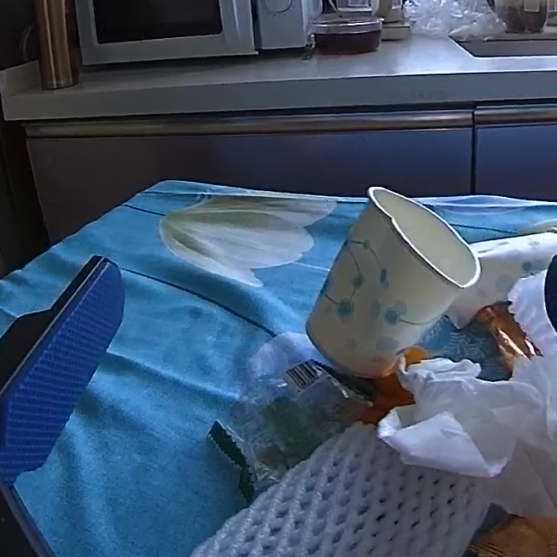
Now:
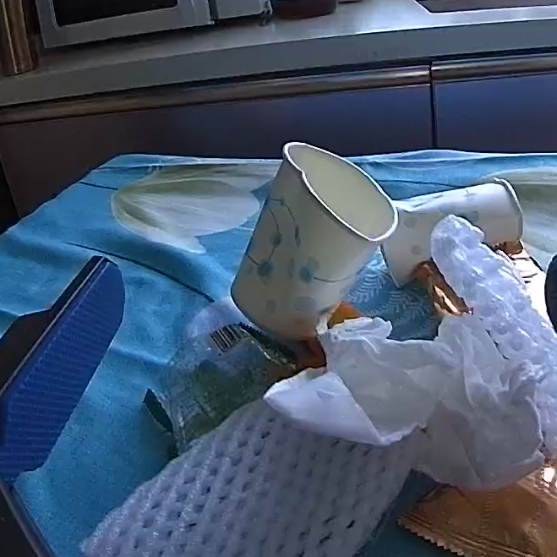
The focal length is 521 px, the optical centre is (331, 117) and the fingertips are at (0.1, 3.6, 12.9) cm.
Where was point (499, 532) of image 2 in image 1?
out of view
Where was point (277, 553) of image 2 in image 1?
out of view
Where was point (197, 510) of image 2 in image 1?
[292, 544]
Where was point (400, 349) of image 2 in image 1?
[493, 389]
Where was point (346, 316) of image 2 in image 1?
[420, 356]
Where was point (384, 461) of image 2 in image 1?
[470, 493]
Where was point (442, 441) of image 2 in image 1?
[518, 474]
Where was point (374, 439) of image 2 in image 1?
[485, 472]
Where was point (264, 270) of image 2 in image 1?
[344, 310]
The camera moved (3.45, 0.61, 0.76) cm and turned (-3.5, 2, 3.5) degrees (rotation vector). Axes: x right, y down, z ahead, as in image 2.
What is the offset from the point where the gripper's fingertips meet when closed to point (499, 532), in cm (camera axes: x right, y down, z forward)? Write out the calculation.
Same point in image 1: out of view, so can't triangulate
Depth ≈ 13.2 cm
Right of the camera ≈ 5.9 cm
Down from the camera ≈ 14.6 cm
Offset = (right, down, depth) − fingertips = (5.9, 14.6, 13.2) − (0.1, 3.6, 12.9) = (5.8, 11.0, 0.3) cm
Between the fingers? no
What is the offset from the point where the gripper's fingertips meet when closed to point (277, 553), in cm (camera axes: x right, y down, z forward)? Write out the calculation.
Same point in image 1: out of view, so can't triangulate
Depth ≈ 11.3 cm
Right of the camera ≈ -1.6 cm
Down from the camera ≈ 12.9 cm
Offset = (right, down, depth) − fingertips = (-1.6, 12.9, 11.3) − (0.1, 3.6, 12.9) = (-1.7, 9.3, -1.6) cm
Between the fingers? no
